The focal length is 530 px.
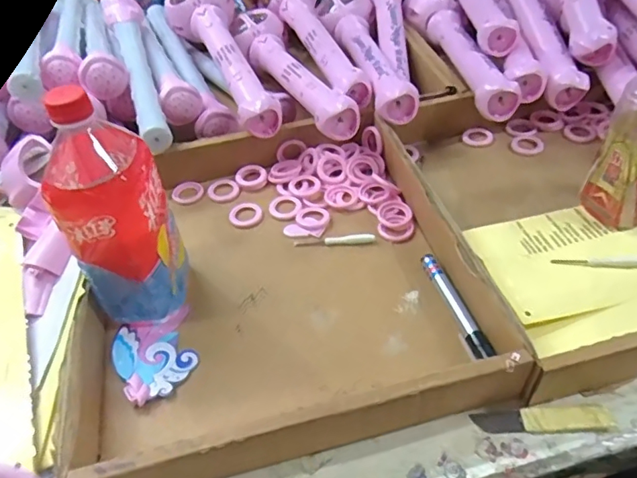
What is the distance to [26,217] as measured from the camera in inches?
21.50

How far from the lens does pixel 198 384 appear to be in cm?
45.7

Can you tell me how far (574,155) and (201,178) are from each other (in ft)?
1.475

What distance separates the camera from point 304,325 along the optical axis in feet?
1.618

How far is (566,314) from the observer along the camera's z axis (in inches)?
18.61

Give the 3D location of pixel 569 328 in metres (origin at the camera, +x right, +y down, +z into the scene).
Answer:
(0.219, 0.078, 0.466)

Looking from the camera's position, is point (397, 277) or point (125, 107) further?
point (125, 107)

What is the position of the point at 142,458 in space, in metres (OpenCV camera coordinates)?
(-0.120, 0.149, 0.362)

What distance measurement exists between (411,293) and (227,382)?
188 millimetres

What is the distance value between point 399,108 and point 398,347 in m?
0.287

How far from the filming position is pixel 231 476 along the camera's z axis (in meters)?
0.406

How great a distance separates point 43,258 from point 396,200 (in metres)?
0.361

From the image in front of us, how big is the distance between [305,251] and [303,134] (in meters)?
0.163

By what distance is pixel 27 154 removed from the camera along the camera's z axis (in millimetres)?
560

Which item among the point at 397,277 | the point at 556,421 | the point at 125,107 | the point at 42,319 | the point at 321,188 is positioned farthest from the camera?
the point at 125,107

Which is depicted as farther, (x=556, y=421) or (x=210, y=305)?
(x=210, y=305)

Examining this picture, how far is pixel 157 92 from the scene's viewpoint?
2.092 feet

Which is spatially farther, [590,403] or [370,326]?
[370,326]

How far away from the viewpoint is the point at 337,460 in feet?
1.336

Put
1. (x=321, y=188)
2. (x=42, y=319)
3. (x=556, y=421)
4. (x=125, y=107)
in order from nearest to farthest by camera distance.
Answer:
1. (x=556, y=421)
2. (x=42, y=319)
3. (x=321, y=188)
4. (x=125, y=107)

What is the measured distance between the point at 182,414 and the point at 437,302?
0.246 metres

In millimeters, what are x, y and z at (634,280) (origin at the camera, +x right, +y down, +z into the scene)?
(296, 38, 500)

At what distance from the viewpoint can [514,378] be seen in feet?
1.321
